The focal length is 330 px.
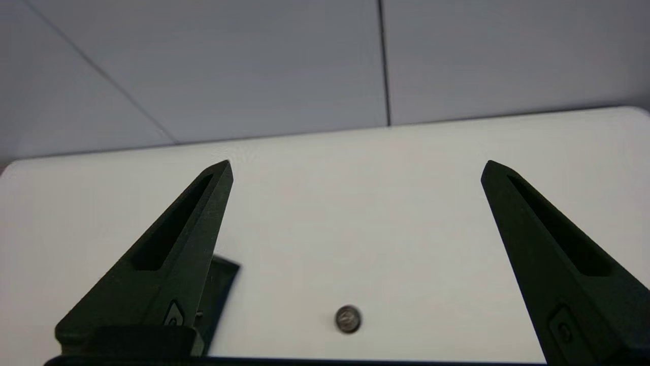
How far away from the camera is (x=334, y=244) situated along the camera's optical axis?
47.9 centimetres

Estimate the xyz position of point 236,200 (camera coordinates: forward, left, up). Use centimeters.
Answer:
(55.2, 15.0, -2.5)

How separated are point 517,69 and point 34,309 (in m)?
0.82

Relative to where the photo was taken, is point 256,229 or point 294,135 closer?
point 256,229

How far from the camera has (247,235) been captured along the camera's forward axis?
0.52 meters

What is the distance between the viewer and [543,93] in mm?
483

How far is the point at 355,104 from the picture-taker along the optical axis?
0.52m

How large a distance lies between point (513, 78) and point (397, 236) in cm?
27.7

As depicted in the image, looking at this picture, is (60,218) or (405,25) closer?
(405,25)

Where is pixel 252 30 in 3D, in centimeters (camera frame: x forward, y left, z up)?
(41.4, 9.3, 19.6)

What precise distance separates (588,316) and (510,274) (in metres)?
0.39

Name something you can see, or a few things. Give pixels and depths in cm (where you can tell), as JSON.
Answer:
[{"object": "glasses case", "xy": [221, 284]}, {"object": "knob", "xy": [348, 319], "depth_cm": 42.1}]

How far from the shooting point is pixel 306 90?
500 millimetres

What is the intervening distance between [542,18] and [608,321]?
16.99 inches

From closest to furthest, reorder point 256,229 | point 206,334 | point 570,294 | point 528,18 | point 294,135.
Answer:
point 570,294, point 528,18, point 206,334, point 256,229, point 294,135

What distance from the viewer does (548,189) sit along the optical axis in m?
0.45

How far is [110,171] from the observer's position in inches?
25.63

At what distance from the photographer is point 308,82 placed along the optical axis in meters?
0.48
